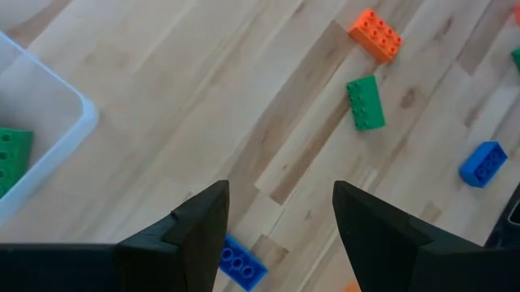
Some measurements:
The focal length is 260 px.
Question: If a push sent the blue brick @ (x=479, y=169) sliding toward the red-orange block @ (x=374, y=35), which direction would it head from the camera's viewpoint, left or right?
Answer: left

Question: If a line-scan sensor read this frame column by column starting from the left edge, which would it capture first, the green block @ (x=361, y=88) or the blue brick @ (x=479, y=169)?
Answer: the green block

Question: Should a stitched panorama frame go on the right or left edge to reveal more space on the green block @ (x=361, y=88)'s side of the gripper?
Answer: right

